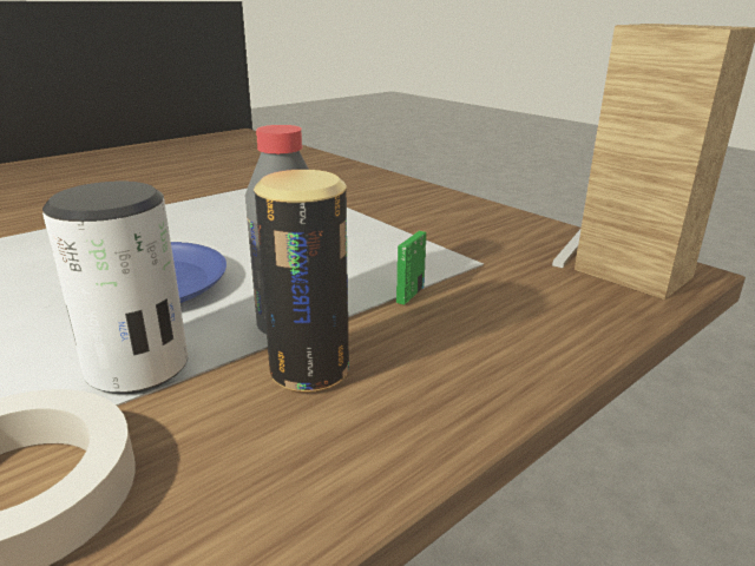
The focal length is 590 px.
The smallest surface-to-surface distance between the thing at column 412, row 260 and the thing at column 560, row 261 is 5 in.
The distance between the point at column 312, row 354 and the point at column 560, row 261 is 12 in.
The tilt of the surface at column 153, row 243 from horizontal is 90 degrees.
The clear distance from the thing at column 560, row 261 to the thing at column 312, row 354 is 10 in.
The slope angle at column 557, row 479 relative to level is 0 degrees.
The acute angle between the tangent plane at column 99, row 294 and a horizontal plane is 90 degrees.
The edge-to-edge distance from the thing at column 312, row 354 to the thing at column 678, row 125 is 10 in.
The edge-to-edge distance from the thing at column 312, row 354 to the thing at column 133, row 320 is 2 in.
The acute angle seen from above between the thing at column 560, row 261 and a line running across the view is 59 degrees.
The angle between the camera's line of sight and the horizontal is 26 degrees.
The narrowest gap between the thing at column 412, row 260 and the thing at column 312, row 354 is 4 in.
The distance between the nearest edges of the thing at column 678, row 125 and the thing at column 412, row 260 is 6 in.
